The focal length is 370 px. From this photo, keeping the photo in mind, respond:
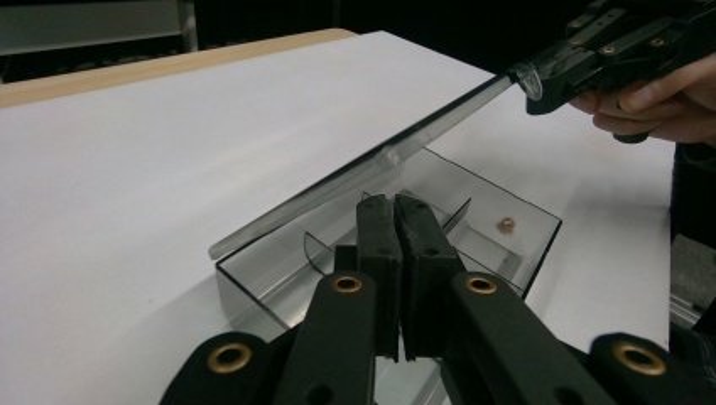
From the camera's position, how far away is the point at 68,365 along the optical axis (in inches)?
6.71

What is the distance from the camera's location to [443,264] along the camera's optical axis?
0.072 m

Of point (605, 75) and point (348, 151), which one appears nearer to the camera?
point (605, 75)

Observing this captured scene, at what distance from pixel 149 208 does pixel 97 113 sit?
0.472ft

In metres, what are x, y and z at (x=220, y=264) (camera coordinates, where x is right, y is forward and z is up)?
(-0.064, 0.171, -0.029)

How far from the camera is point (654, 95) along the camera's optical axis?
0.686 feet

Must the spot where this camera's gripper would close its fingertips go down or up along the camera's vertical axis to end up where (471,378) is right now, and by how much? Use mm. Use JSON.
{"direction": "down", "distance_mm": 24}

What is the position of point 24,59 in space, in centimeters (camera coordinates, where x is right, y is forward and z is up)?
(-144.4, 157.8, 61.9)

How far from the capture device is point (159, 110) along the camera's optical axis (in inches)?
13.77

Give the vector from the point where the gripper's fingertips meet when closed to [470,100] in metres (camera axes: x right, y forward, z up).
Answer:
(0.049, 0.077, 0.061)

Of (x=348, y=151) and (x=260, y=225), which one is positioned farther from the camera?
(x=348, y=151)

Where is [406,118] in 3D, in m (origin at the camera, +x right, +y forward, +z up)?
(0.055, 0.426, 0.097)

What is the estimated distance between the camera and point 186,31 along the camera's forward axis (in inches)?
64.57

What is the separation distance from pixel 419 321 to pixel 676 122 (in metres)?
0.289

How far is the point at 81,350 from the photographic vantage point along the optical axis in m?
0.177

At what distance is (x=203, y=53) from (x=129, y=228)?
37.5 centimetres

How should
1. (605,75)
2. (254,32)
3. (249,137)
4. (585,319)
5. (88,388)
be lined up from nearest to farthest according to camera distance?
(88,388) → (605,75) → (585,319) → (249,137) → (254,32)

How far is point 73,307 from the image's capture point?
0.192 m

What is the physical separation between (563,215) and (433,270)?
312 mm

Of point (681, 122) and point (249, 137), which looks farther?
point (249, 137)

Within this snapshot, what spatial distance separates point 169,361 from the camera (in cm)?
18.0

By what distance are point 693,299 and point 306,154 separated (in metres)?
1.404

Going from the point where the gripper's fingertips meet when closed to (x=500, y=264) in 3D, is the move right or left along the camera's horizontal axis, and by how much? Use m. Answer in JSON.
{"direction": "right", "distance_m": 0.095}

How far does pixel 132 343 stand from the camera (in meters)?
0.183

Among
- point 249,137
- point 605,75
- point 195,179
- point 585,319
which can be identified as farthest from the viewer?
point 249,137

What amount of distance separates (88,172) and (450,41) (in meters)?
1.068

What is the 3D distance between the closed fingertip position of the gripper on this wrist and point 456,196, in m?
0.187
